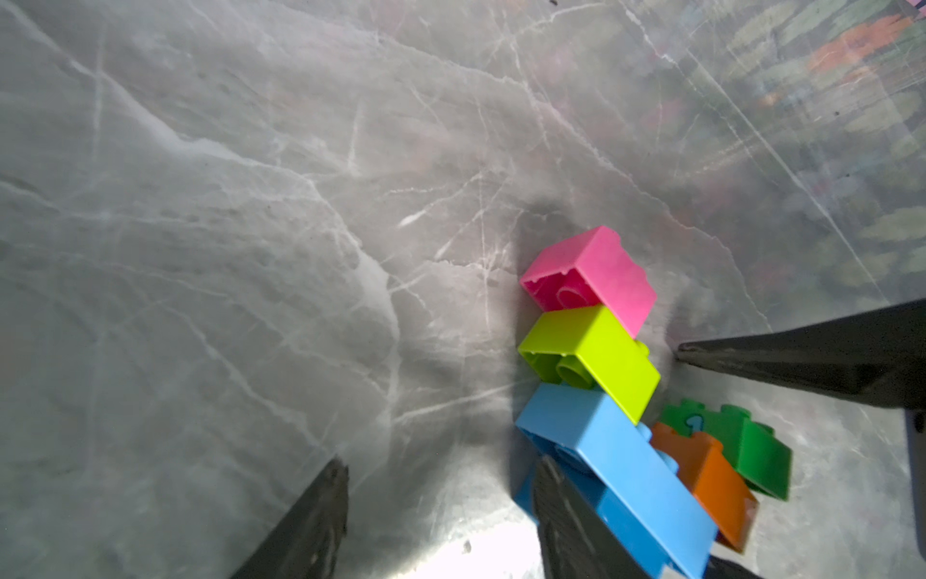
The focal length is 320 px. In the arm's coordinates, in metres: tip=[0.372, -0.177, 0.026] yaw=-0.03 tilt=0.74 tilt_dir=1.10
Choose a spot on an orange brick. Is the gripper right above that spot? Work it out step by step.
Orange brick: pixel (712, 476)
Where the gripper would land: (435, 462)
Gap right in the picture ≈ 0.083 m
Gap up in the picture ≈ -0.005 m
Picture right, in the arm's axes = (cos(yaw), sin(yaw)) = (cos(-0.03), sin(-0.03)) = (1.000, -0.030)
Picture up, in the arm's axes = (-sin(yaw), cos(yaw)) = (0.030, 1.000)
Move = gap right · picture right + gap up · picture up = 0.083 · (1.000, -0.030) + (-0.005) · (0.030, 1.000) = (0.083, -0.007) m
Goal = tip + move = (0.372, -0.177) + (0.083, -0.007) = (0.455, -0.184) m
Length of the move = √(0.083² + (-0.007)²) = 0.083 m
Lined up (within 0.02 m)? 0.083 ≥ 0.02, so no
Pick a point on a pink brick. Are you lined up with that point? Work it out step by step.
Pink brick: pixel (596, 275)
Where the gripper would land: (435, 462)
Gap right in the picture ≈ 0.040 m
Gap up in the picture ≈ 0.054 m
Picture right, in the arm's axes = (cos(yaw), sin(yaw)) = (cos(-0.03), sin(-0.03)) = (1.000, -0.030)
Picture up, in the arm's axes = (-sin(yaw), cos(yaw)) = (0.030, 1.000)
Move = gap right · picture right + gap up · picture up = 0.040 · (1.000, -0.030) + 0.054 · (0.030, 1.000) = (0.042, 0.053) m
Goal = tip + move = (0.372, -0.177) + (0.042, 0.053) = (0.414, -0.124) m
Length of the move = √(0.042² + 0.053²) = 0.068 m
Lined up (within 0.02 m)? 0.068 ≥ 0.02, so no
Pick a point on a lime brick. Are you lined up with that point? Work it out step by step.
Lime brick: pixel (596, 356)
Where the gripper would land: (435, 462)
Gap right in the picture ≈ 0.038 m
Gap up in the picture ≈ 0.031 m
Picture right, in the arm's axes = (cos(yaw), sin(yaw)) = (cos(-0.03), sin(-0.03)) = (1.000, -0.030)
Picture up, in the arm's axes = (-sin(yaw), cos(yaw)) = (0.030, 1.000)
Move = gap right · picture right + gap up · picture up = 0.038 · (1.000, -0.030) + 0.031 · (0.030, 1.000) = (0.039, 0.030) m
Goal = tip + move = (0.372, -0.177) + (0.039, 0.030) = (0.411, -0.147) m
Length of the move = √(0.039² + 0.030²) = 0.049 m
Lined up (within 0.02 m)? 0.049 ≥ 0.02, so no
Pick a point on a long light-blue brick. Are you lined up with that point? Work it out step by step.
Long light-blue brick: pixel (626, 471)
Where the gripper would land: (435, 462)
Gap right in the picture ≈ 0.045 m
Gap up in the picture ≈ 0.001 m
Picture right, in the arm's axes = (cos(yaw), sin(yaw)) = (cos(-0.03), sin(-0.03)) = (1.000, -0.030)
Picture up, in the arm's axes = (-sin(yaw), cos(yaw)) = (0.030, 1.000)
Move = gap right · picture right + gap up · picture up = 0.045 · (1.000, -0.030) + 0.001 · (0.030, 1.000) = (0.045, 0.000) m
Goal = tip + move = (0.372, -0.177) + (0.045, 0.000) = (0.417, -0.177) m
Length of the move = √(0.045² + 0.000²) = 0.045 m
Lined up (within 0.02 m)? 0.045 ≥ 0.02, so no
